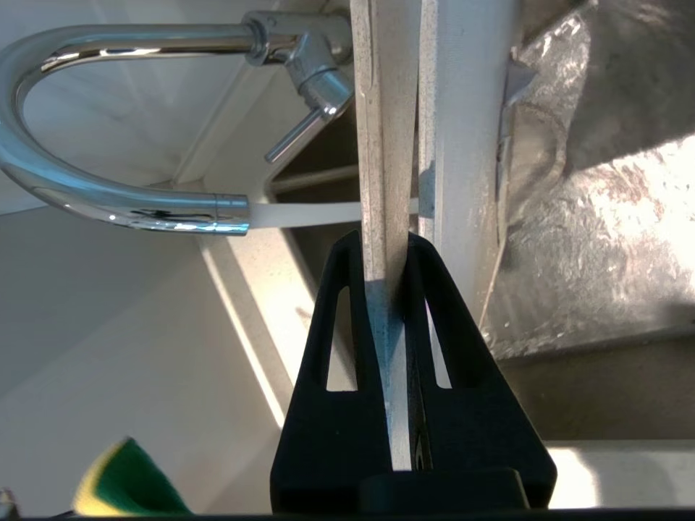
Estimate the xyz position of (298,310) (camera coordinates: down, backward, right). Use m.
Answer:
(0.080, -0.755, -0.081)

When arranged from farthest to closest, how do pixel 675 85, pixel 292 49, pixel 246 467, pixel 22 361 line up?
pixel 246 467, pixel 22 361, pixel 675 85, pixel 292 49

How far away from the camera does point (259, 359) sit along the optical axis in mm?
813

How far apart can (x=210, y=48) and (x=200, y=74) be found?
0.935ft

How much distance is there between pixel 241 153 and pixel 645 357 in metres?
0.650

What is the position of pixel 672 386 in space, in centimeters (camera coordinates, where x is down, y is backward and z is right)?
(12.0, -45.1, 30.9)

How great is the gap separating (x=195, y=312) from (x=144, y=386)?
146 mm

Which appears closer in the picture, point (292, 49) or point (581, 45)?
point (292, 49)

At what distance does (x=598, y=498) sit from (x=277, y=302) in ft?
1.766

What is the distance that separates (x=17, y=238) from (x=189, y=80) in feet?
1.102

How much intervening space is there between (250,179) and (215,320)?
0.820 ft

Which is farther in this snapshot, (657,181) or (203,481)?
(203,481)

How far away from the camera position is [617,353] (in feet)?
1.903

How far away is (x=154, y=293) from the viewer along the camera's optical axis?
0.760m

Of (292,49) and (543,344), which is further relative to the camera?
(543,344)

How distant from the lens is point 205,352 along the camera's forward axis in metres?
0.776

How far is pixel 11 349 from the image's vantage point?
1.980 feet

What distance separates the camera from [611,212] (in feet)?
1.849

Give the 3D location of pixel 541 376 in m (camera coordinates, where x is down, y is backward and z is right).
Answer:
(0.155, -0.629, 0.256)

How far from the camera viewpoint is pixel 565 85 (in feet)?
1.908

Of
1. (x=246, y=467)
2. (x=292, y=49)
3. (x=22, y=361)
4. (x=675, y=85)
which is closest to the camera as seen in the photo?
(x=292, y=49)

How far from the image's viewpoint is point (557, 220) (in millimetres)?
617

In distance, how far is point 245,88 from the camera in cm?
70.4
